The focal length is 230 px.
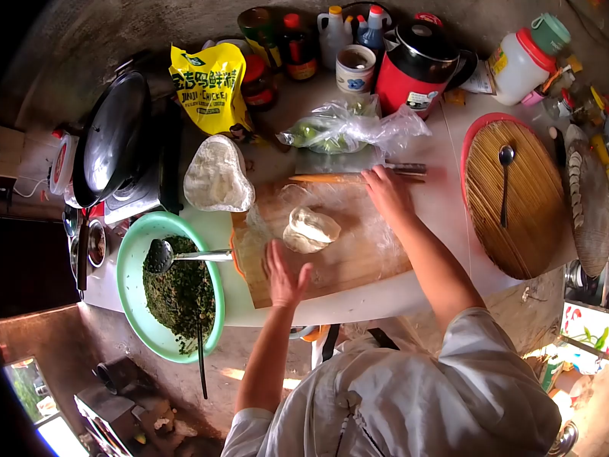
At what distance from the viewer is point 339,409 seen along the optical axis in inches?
8.44

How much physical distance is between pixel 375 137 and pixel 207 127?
395mm

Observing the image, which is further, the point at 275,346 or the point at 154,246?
the point at 154,246

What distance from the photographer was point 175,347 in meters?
0.498

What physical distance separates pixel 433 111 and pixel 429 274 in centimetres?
46.1

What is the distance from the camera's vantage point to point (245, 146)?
0.557 metres

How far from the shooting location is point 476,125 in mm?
373

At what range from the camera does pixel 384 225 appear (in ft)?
1.648

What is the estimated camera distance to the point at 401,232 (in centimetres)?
39.3

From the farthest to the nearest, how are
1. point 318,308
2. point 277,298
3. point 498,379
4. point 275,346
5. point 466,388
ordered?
point 318,308 → point 277,298 → point 275,346 → point 466,388 → point 498,379

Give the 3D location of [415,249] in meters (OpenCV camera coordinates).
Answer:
(0.184, 0.036, 0.359)

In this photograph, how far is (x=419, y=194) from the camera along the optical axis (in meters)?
0.509

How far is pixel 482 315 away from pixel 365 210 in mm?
342

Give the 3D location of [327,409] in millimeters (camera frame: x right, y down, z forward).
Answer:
(20, 218, 219)

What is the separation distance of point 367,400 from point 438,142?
58.8 cm

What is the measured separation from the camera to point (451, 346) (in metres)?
0.205

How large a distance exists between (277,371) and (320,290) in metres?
0.209

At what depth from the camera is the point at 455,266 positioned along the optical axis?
0.985 ft

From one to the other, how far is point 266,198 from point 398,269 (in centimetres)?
34.5

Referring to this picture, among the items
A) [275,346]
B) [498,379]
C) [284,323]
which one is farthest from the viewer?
[284,323]

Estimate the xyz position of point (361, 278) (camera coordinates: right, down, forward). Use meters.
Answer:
(0.125, 0.113, 0.502)

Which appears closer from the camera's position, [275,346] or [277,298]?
[275,346]

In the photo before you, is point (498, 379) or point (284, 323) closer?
point (498, 379)
